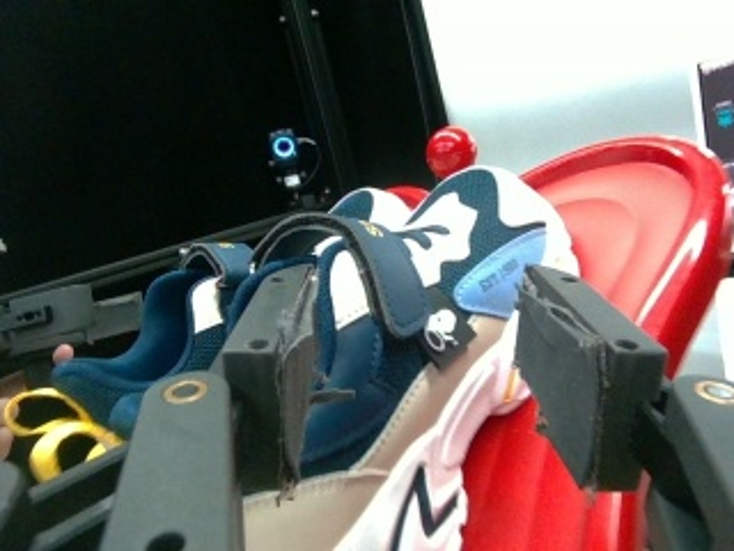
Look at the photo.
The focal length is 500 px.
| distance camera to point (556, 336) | 85 millimetres |
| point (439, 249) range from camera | 194 millimetres |
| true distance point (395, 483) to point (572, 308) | 96 millimetres |
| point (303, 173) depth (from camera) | 1438 millimetres |
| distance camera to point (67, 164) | 1055 millimetres |
